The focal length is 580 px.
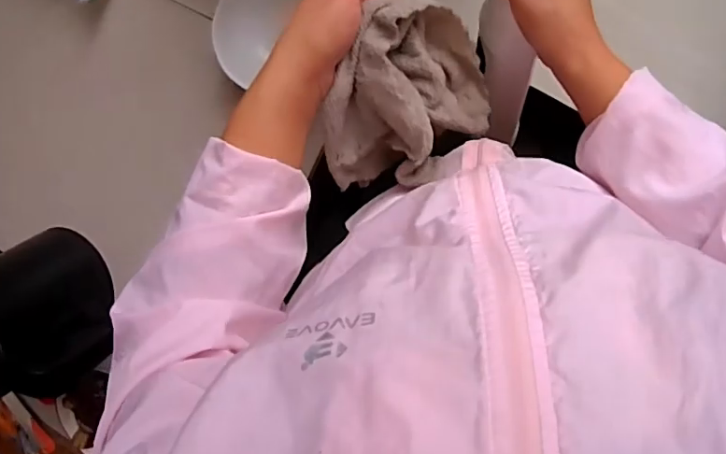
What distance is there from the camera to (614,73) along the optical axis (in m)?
0.33

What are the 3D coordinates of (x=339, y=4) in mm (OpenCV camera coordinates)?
(-17, -138, 340)

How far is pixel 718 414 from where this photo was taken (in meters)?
0.18

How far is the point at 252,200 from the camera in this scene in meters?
0.35

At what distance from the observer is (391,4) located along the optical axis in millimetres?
348

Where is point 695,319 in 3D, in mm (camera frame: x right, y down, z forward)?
(134, 42, 205)

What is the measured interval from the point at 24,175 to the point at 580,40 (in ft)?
2.08

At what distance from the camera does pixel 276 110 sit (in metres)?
0.34

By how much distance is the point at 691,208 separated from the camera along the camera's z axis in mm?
308

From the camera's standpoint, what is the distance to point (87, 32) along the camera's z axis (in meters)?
0.58

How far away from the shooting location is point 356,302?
244 millimetres

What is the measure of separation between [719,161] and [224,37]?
435 mm

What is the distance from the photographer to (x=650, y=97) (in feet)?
1.09

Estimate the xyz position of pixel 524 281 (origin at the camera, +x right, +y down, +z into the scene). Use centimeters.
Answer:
(6.9, 2.4, 23.8)
